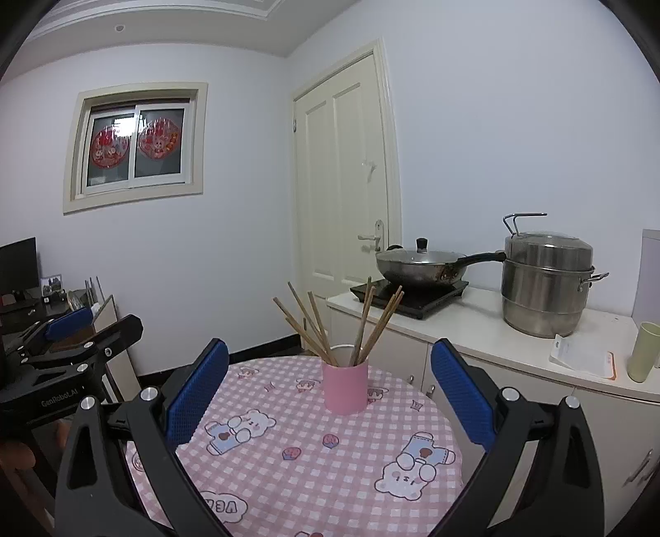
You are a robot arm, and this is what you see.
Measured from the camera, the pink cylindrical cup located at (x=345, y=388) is 39.7 centimeters away.
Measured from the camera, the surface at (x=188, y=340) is 155.7 centimeters away.
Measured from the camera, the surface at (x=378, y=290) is 80.7 centimeters away.
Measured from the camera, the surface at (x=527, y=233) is 51.9 centimeters away.
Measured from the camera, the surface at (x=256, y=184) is 173.2 centimeters away.
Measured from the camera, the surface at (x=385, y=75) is 101.3 centimeters away.
